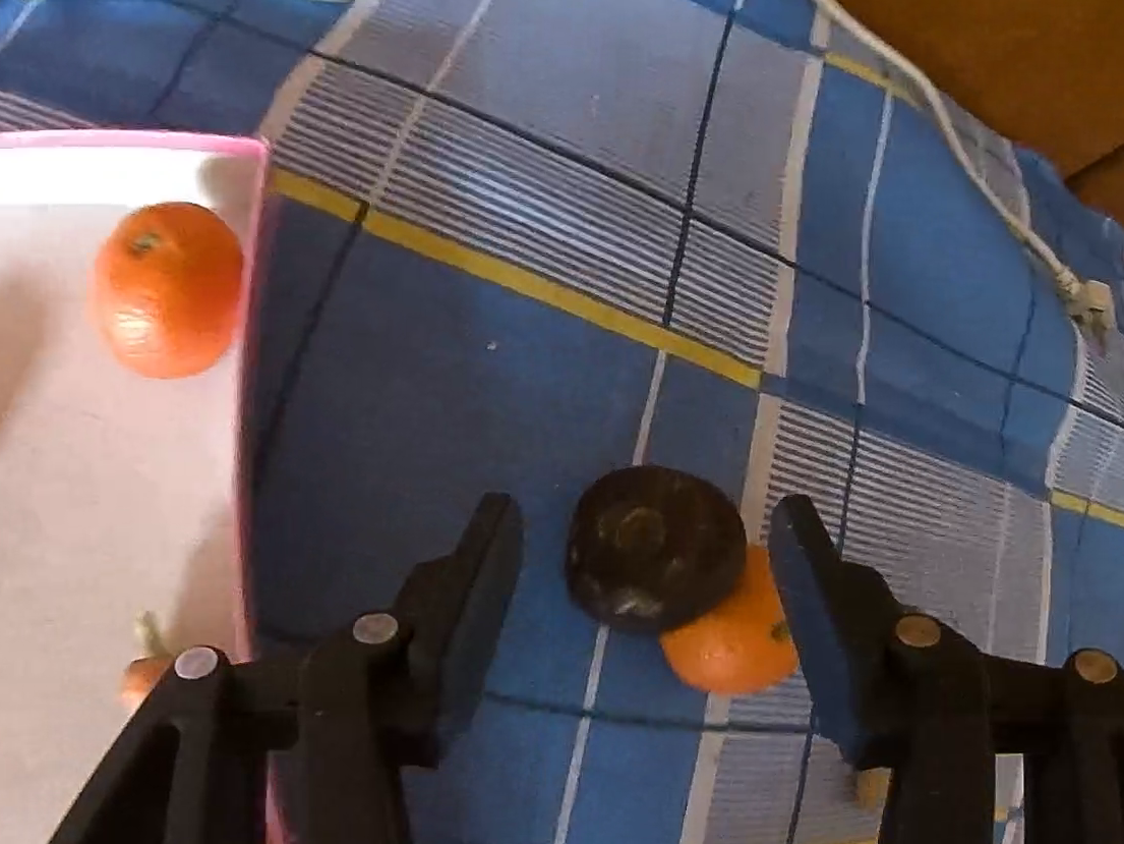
To reach the orange at (165, 301), does the dark round fruit at (656, 541) need to go left or right, judging by the image?
Answer: left
Within the camera frame, is the dark round fruit at (656, 541) situated up or down from the orange at (165, 301)?
Answer: down
Hey, quick question: would the dark round fruit at (656, 541) be too wide for the gripper if the fingers open to 2 centimetres? Reply YES or NO.
Answer: YES
